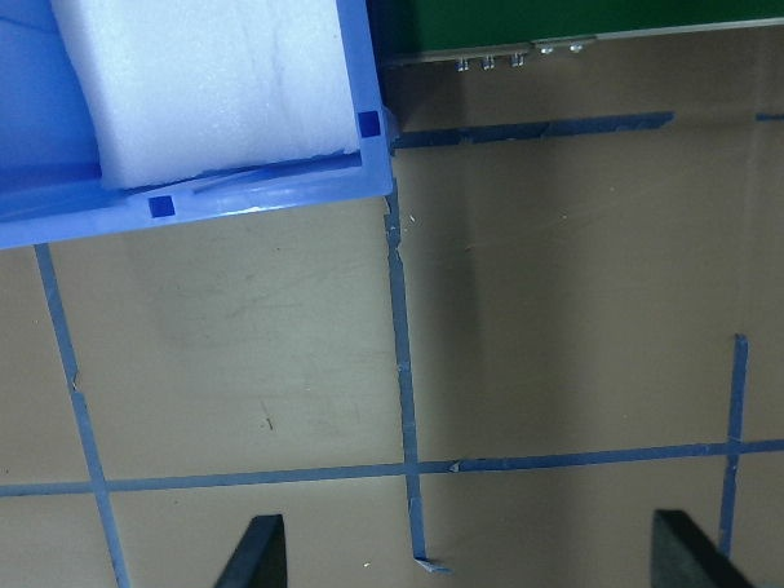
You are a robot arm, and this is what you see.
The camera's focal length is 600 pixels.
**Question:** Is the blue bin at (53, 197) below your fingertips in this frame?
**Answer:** No.

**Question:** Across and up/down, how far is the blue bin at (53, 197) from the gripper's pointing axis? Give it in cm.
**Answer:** The alignment correction needed for the blue bin at (53, 197) in the gripper's frame is 21.0 centimetres to the left and 10.1 centimetres up.

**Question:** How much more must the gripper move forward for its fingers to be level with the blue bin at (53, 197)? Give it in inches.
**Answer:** For the fingertips to be even with the blue bin at (53, 197), the arm must advance 6.8 inches.

